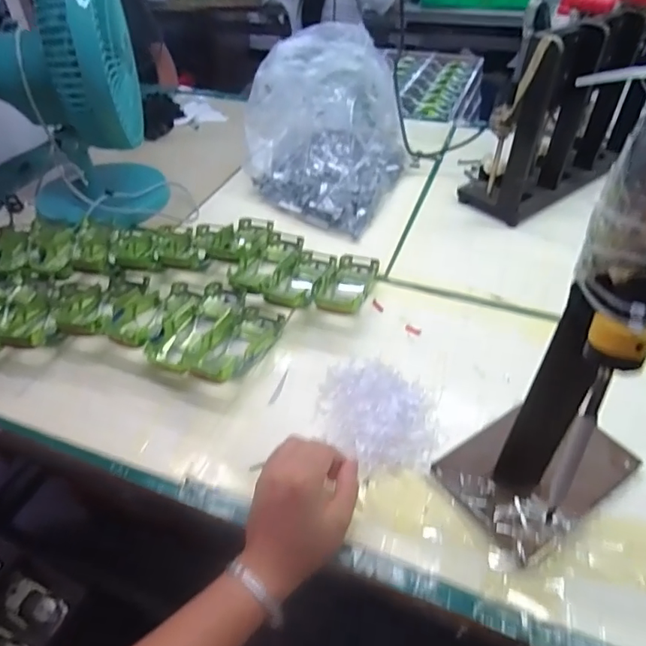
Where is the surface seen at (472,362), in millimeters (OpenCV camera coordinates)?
(159, 42, 509)

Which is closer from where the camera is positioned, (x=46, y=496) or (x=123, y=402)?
(x=123, y=402)

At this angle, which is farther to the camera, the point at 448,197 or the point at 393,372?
the point at 448,197

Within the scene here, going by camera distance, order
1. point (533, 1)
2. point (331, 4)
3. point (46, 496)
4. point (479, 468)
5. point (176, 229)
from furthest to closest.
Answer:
point (331, 4) > point (46, 496) > point (176, 229) > point (533, 1) > point (479, 468)

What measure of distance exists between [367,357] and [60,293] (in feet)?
1.25

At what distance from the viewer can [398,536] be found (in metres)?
0.37

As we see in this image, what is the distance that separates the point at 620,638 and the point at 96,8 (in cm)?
75.9

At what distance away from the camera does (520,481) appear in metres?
0.38

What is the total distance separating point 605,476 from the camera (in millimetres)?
399

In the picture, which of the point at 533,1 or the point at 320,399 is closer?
the point at 320,399

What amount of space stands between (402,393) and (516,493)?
12.7cm

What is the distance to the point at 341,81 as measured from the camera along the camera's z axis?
2.408 ft

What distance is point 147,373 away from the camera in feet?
1.62

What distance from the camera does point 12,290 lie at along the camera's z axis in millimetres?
569

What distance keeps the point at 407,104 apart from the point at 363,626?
3.706 feet

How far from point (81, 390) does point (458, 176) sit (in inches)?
25.46

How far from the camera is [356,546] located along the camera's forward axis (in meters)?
0.37

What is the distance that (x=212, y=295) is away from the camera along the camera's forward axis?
0.56 m

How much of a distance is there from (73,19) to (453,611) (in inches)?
26.75

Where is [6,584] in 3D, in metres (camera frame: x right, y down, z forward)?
(-0.512, 0.422, 0.761)

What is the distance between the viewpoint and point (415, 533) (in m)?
0.38

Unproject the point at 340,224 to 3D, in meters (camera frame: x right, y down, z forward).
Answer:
(0.025, -0.138, 0.671)

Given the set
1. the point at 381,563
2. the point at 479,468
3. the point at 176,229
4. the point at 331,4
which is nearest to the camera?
the point at 381,563
